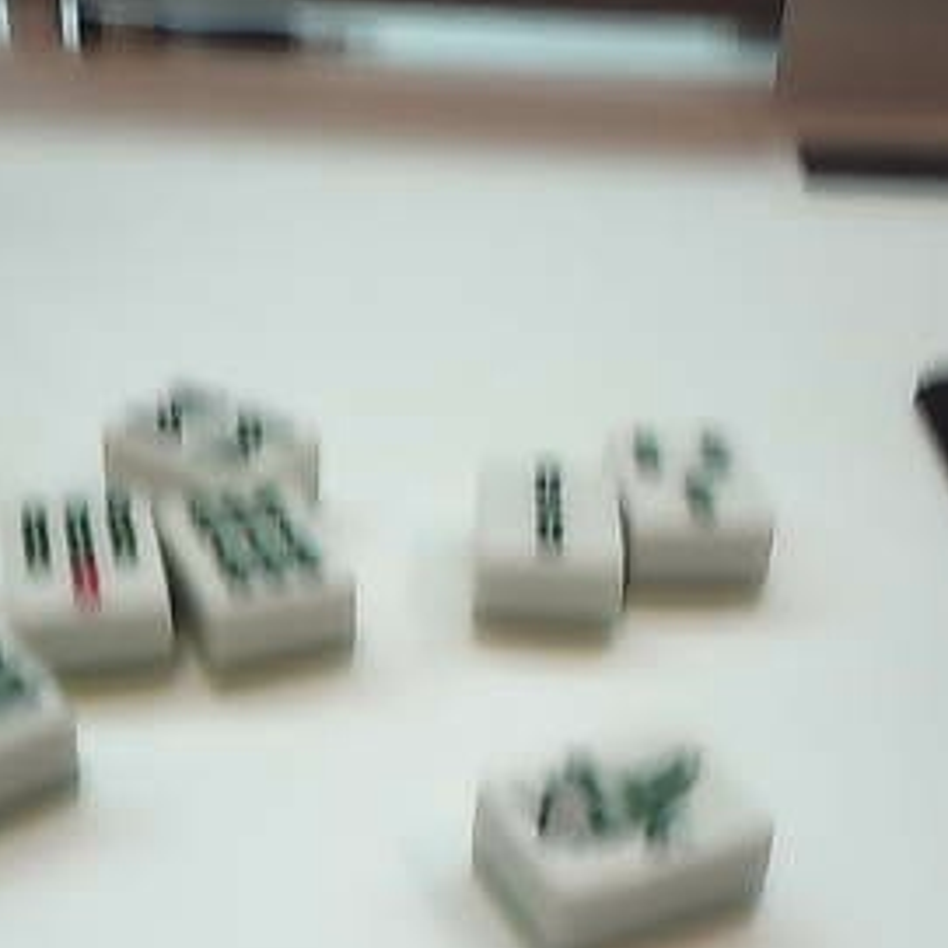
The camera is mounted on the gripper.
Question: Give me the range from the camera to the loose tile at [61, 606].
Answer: 31.6 centimeters.

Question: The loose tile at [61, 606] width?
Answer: 3.1 centimeters.

